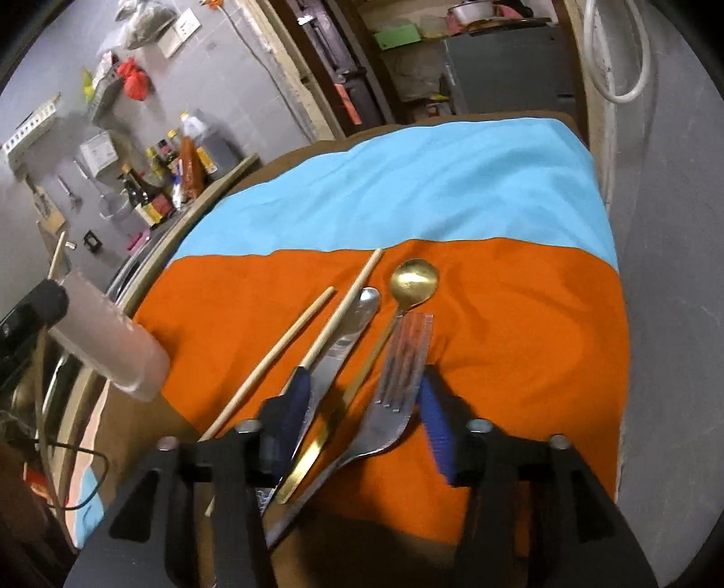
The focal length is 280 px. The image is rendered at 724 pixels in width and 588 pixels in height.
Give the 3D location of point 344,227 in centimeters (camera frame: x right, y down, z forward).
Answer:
(-1.1, -5.5, 20.2)

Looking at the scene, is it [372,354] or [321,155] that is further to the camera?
[321,155]

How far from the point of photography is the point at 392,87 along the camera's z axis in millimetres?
1359

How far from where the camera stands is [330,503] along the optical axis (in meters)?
0.093

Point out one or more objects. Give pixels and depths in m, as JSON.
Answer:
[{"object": "gold spoon", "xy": [413, 281], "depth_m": 0.147}, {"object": "table knife", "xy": [349, 335], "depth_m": 0.147}, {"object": "silver fork", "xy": [398, 380], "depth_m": 0.115}]

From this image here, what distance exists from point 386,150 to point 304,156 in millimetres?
152

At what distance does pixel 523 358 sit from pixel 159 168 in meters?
1.093

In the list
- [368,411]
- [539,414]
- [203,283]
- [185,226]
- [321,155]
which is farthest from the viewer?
[185,226]

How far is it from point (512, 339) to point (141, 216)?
109.7 centimetres

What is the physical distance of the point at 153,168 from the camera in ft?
2.248

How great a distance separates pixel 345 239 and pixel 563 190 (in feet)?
0.523

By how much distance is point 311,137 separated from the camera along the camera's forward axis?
0.640 meters

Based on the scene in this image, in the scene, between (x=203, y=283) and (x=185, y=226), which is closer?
(x=203, y=283)

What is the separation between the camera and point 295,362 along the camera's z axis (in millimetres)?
148

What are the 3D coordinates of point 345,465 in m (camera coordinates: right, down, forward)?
(-0.006, 0.070, 0.103)

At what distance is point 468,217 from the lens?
0.157m

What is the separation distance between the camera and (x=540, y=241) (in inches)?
5.18

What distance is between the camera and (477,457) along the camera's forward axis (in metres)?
0.066
